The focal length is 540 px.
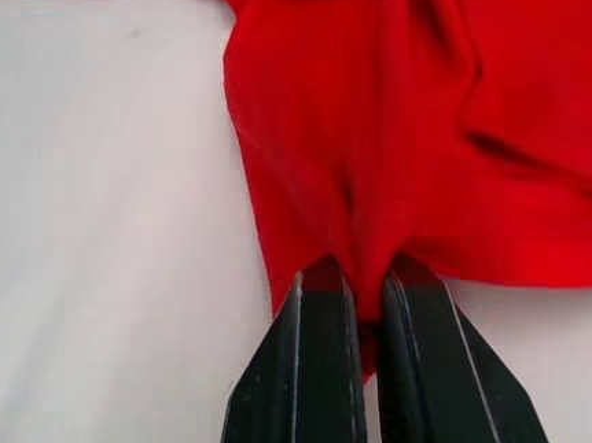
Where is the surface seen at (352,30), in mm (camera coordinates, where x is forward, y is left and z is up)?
(184, -20, 66)

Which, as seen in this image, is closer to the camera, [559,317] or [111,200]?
[559,317]

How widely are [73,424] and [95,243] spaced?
0.056m

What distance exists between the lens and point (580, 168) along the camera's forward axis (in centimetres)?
13.4

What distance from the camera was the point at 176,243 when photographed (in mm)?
163

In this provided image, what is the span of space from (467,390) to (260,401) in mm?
24

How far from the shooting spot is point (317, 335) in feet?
0.224

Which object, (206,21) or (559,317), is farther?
(206,21)

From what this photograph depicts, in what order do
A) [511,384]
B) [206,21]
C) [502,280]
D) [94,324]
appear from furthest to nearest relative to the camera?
[206,21] → [94,324] → [502,280] → [511,384]

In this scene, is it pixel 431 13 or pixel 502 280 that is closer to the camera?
pixel 502 280

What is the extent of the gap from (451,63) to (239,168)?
0.075m

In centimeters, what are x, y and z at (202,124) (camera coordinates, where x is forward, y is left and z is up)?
(19.4, 3.3, 3.5)

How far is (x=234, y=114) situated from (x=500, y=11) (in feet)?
0.315

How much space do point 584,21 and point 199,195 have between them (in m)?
0.138

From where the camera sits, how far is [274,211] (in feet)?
0.464

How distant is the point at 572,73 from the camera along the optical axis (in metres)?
0.157

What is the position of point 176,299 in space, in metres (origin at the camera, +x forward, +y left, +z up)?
(0.152, 0.033, -0.022)

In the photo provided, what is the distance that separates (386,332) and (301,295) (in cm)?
1.3

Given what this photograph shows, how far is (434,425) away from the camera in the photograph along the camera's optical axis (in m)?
0.058

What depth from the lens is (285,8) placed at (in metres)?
0.202

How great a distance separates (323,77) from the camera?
171 millimetres

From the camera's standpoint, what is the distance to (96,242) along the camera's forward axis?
0.173 metres

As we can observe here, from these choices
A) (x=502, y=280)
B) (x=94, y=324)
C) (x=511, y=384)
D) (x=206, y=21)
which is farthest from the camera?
(x=206, y=21)
